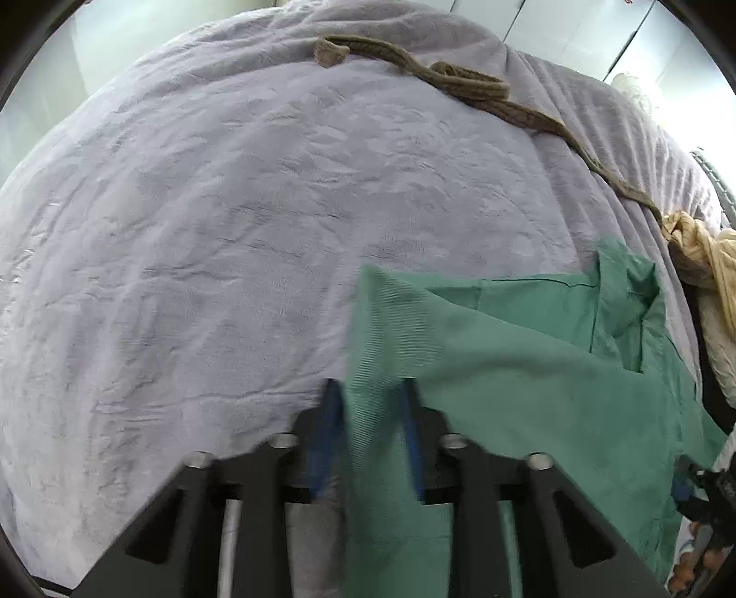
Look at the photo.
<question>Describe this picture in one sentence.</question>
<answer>A black gripper is positioned over a piece of green fabric lying on a soft, greyish-lilac cover, with a brown strap lying across the cover behind it.</answer>
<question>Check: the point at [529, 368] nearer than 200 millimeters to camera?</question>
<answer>yes</answer>
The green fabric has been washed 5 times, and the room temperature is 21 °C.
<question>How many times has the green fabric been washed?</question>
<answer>The green fabric has been washed 5 times.</answer>
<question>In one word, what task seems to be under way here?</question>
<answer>Folding</answer>
